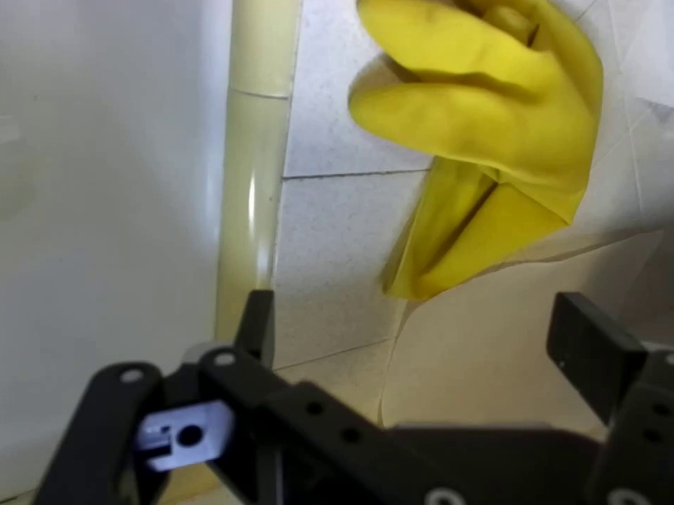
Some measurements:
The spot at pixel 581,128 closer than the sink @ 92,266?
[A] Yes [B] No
B
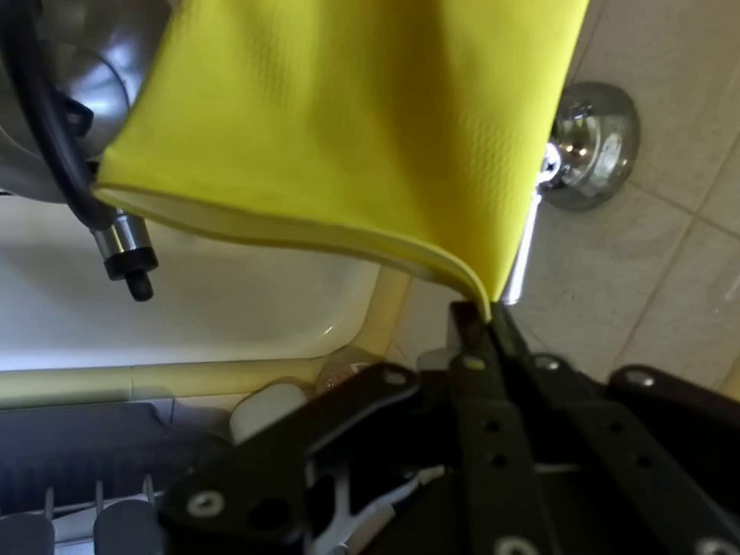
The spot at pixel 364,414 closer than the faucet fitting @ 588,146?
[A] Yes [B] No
A
